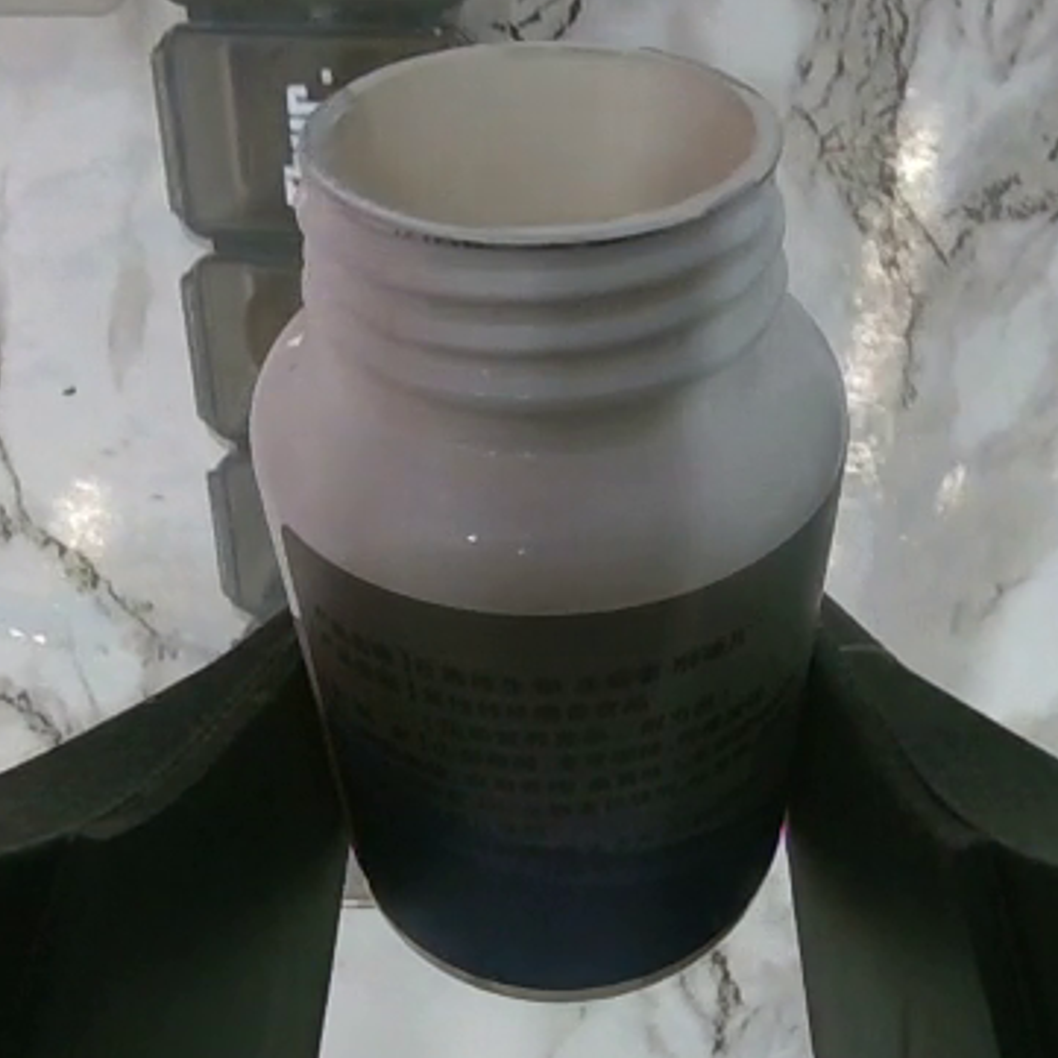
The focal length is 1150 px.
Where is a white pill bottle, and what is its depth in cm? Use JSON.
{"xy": [546, 417], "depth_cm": 7.8}
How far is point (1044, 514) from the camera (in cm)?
19.0
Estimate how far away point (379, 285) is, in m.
0.075
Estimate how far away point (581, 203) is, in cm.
9.5
